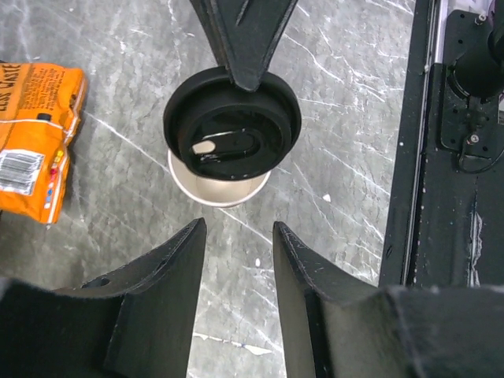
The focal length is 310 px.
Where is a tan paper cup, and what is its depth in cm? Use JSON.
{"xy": [216, 193], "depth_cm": 25.9}
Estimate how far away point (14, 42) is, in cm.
37.1
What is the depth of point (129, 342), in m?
0.061
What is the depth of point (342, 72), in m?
0.387
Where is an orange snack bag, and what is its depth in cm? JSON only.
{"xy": [42, 94], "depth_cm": 30.2}
